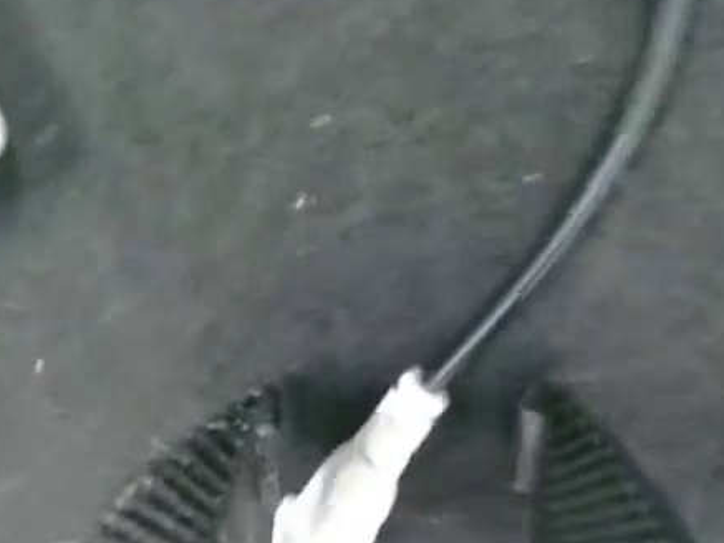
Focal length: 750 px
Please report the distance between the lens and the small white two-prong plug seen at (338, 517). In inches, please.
4.5 in
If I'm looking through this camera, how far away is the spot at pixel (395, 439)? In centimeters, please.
11.5 cm
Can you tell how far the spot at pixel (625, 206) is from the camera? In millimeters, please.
103 mm
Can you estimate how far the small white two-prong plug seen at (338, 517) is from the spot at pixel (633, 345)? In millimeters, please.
52 mm
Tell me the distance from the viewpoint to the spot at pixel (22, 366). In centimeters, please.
12.3 cm
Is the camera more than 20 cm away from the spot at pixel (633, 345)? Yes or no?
no
